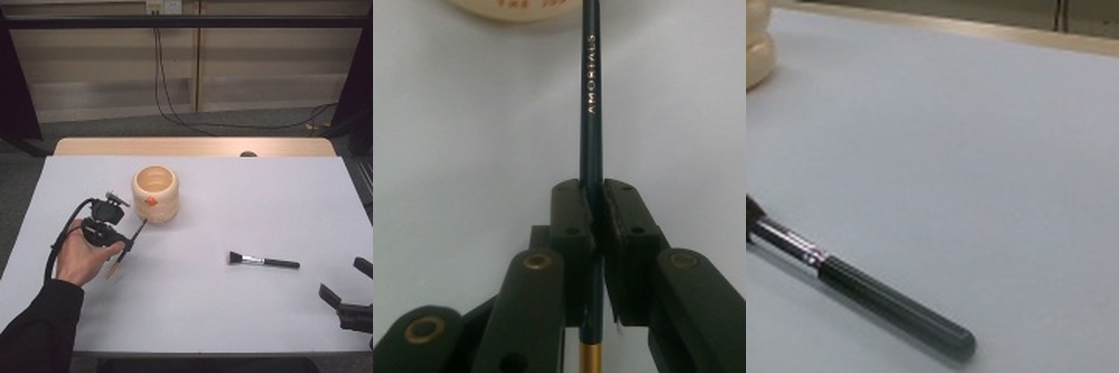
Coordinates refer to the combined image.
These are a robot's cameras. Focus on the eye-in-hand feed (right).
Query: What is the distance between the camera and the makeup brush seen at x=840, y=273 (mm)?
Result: The depth is 240 millimetres.
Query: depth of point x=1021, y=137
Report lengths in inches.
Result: I'd say 14.3 inches.
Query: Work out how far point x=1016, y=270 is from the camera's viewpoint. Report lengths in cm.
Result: Approximately 25.8 centimetres.
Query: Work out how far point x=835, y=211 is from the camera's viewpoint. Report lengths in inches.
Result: About 11.7 inches.
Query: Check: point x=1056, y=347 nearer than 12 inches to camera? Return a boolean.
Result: true
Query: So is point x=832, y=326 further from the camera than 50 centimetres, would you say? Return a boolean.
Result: false
